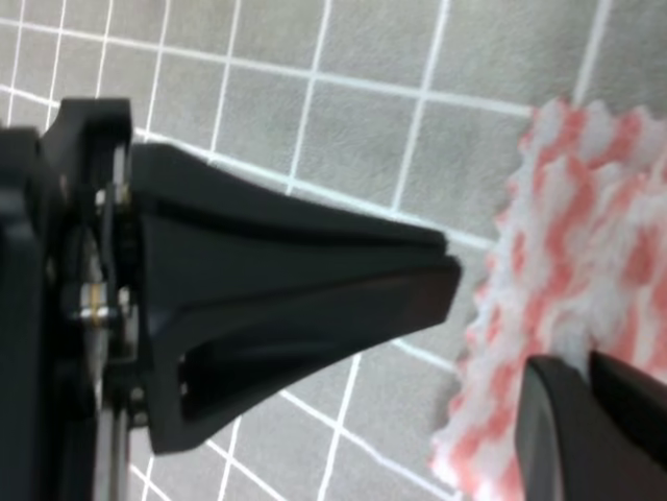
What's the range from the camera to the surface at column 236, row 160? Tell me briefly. Roughly 251 mm from the viewpoint.
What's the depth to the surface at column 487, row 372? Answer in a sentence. The camera is 180 mm from the surface at column 487, row 372.
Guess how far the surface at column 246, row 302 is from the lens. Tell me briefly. Somewhere near 116 mm.
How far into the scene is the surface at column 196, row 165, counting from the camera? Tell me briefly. 135 mm or so.
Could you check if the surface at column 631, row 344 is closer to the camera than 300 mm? Yes.
